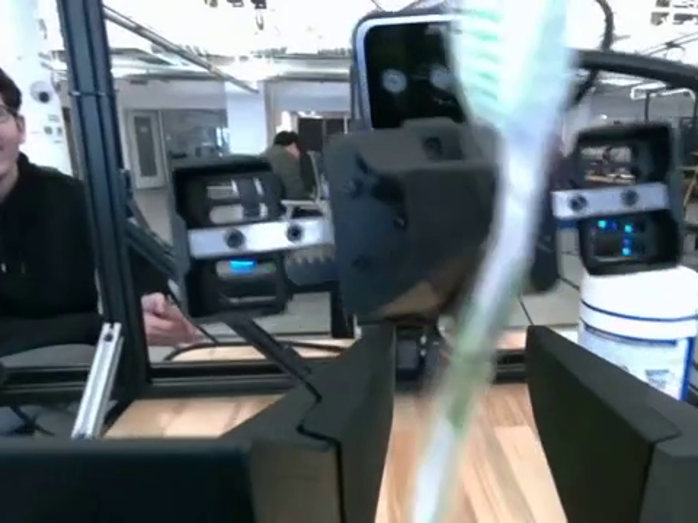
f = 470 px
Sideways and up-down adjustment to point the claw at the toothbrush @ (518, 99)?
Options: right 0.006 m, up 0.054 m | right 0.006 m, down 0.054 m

right 0.006 m, up 0.054 m

